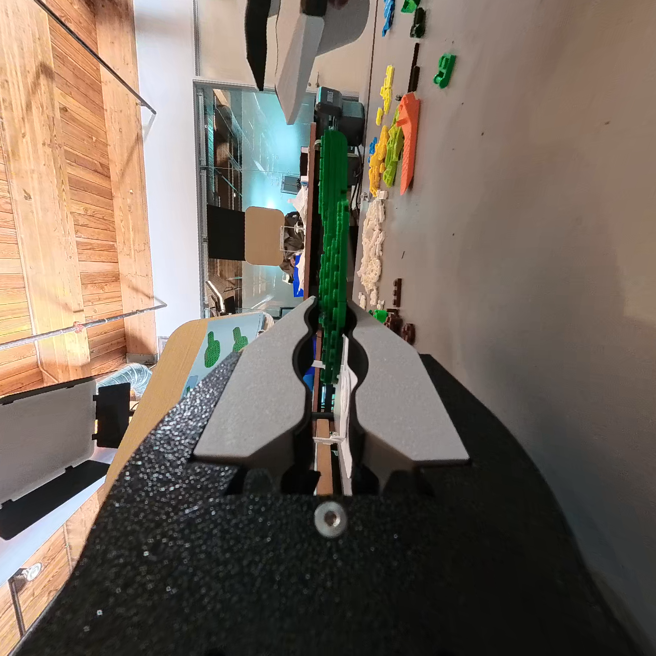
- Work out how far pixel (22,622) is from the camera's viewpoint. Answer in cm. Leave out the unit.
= 262.7
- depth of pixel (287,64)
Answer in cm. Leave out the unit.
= 16.4
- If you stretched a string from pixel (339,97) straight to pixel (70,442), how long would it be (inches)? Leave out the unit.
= 37.0
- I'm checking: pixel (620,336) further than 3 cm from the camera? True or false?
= True.
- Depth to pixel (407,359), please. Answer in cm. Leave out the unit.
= 9.2
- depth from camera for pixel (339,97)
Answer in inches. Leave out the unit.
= 19.6
